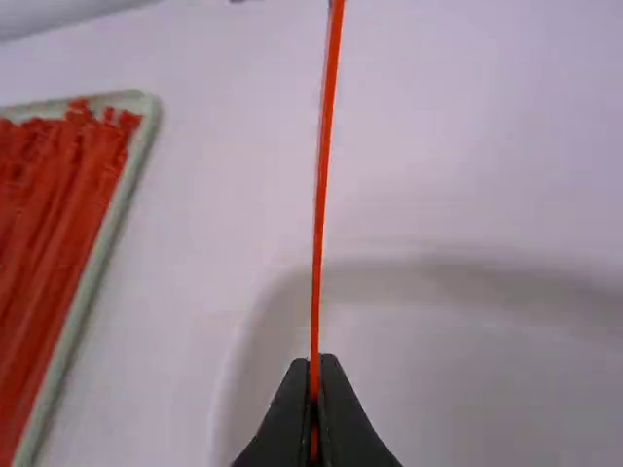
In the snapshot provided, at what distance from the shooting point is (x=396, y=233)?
0.207 metres

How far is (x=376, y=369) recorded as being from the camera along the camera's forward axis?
7.29 inches

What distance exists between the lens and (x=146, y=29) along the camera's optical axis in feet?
1.236

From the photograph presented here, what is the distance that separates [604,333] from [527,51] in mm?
157

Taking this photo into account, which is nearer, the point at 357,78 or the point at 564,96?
the point at 564,96

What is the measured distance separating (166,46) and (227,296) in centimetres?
25.9

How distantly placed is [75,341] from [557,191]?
1.029 ft

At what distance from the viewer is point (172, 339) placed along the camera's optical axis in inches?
9.40

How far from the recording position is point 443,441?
0.540 feet

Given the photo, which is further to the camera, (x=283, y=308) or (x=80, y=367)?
(x=80, y=367)

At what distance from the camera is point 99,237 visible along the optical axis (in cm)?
28.2

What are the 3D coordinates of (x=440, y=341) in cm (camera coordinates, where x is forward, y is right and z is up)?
(17.8, 6.0, -4.9)

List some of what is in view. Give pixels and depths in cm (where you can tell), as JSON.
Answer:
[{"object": "tie", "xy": [323, 175]}, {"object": "beige tray", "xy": [118, 196], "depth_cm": 29.0}]

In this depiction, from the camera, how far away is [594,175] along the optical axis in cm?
17.9

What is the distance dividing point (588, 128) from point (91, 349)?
327 millimetres

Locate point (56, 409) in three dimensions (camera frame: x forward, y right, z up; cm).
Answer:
(25.5, -17.3, -11.6)

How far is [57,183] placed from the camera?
12.88 inches

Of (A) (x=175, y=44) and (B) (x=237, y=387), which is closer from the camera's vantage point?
(B) (x=237, y=387)
